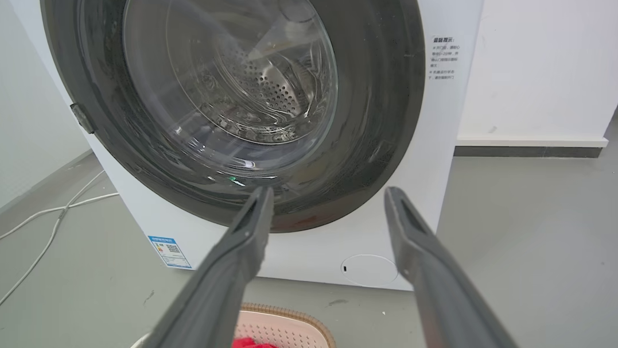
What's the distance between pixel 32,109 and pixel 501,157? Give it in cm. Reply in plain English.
Somewhere around 182.4 centimetres.

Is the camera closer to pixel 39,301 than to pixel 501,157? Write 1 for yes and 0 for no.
1

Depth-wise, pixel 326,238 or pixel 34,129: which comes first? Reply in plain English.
Pixel 326,238, I think.

